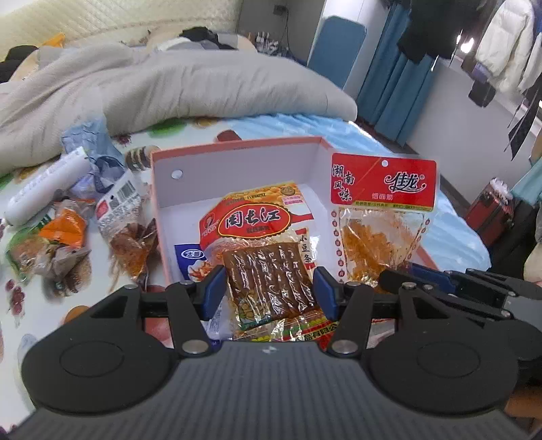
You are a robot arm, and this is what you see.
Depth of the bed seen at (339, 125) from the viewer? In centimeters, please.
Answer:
Roughly 74.3 centimeters
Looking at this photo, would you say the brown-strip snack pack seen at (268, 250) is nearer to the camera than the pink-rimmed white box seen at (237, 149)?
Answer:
Yep
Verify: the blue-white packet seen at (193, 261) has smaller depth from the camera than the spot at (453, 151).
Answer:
Yep
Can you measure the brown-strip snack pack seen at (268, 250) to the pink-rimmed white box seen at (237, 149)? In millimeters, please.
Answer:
Roughly 268 millimeters
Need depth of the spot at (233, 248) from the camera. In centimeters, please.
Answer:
Roughly 16.7 centimeters
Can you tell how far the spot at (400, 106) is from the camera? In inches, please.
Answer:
Roughly 72.4 inches
